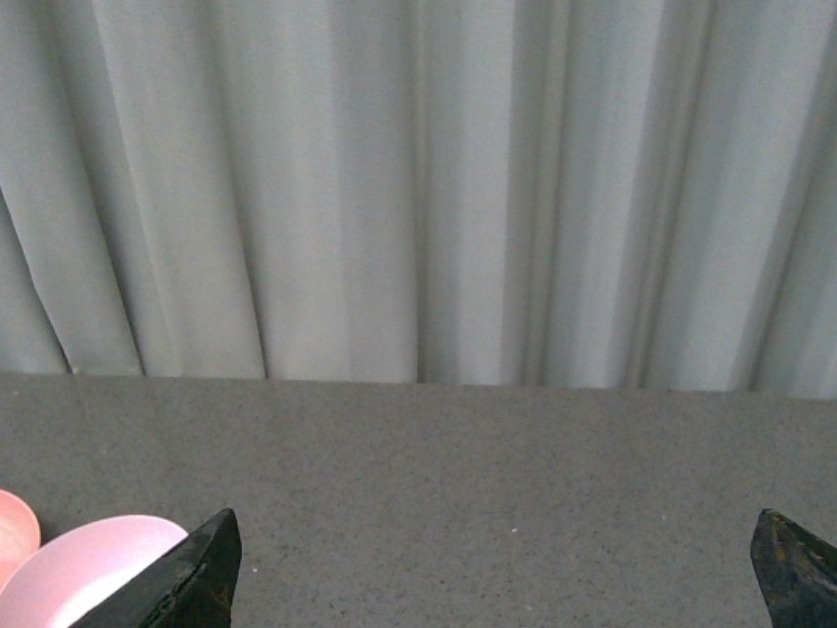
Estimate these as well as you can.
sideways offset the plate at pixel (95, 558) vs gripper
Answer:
left: 24.9 cm
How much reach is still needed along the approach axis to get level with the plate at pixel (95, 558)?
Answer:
around 24.3 cm
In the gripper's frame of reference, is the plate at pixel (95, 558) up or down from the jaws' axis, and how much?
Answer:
down: 25.8 cm
